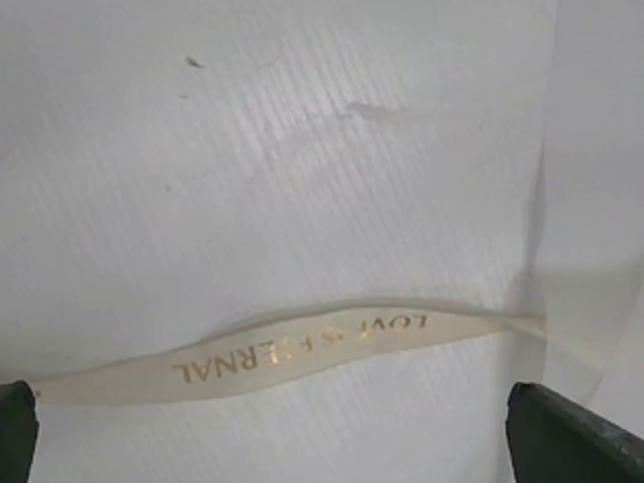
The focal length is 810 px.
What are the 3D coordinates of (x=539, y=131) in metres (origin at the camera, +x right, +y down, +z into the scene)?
(0.094, -0.047, 0.361)

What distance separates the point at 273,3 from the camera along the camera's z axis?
1.072 feet

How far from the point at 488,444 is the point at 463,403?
25mm

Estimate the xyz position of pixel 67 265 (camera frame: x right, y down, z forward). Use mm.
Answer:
(-102, 10, 320)

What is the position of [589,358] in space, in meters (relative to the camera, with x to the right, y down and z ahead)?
(0.124, 0.055, 0.381)

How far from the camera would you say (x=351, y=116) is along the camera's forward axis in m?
0.340

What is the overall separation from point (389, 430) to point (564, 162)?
0.142 metres

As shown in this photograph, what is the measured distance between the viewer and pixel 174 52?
32.0 cm

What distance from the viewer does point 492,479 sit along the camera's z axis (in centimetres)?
37.8

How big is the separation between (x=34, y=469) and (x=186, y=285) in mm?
100

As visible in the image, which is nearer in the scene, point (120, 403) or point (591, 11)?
point (120, 403)

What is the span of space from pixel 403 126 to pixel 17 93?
0.155 m

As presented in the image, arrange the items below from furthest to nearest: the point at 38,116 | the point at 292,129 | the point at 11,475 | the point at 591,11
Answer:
1. the point at 591,11
2. the point at 292,129
3. the point at 38,116
4. the point at 11,475

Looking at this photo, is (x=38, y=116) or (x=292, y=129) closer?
(x=38, y=116)

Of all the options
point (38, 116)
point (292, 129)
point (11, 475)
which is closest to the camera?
point (11, 475)

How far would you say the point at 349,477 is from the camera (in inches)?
14.20

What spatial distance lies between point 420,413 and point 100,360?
14.4 cm

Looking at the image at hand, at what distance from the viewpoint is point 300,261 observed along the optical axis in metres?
0.342

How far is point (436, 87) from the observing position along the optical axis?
13.67 inches

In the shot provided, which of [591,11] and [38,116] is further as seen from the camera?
[591,11]

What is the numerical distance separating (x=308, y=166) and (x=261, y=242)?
0.121 feet

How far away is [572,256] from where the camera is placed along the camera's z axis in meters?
0.372

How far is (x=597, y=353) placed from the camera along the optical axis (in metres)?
0.381
